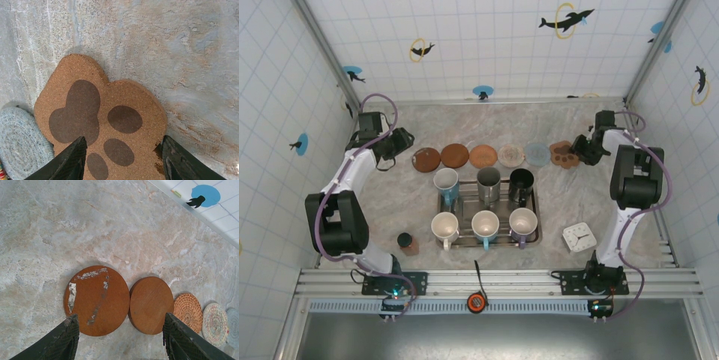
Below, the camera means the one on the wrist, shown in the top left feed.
Is the paw coaster at pixel (x=100, y=119) on the gripper's line, within 0.79 centimetres?
no
How far is the paw coaster at pixel (x=100, y=119) from where the picture was taken? Give it in cm. No need to be exact. Write numbers in words.
eleven centimetres
